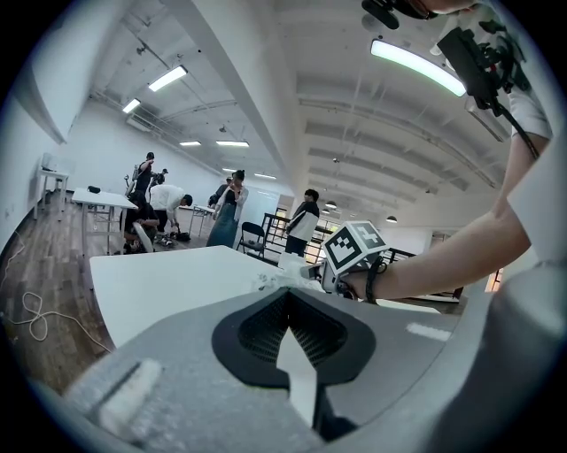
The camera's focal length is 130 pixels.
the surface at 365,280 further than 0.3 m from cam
No
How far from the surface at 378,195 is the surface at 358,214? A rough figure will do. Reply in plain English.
Straight-line distance, the surface at 358,214 to the surface at 378,195: 1.3 m.
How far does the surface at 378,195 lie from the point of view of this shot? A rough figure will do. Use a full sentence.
Measured from the camera, the surface at 378,195 is 5.1 m away.
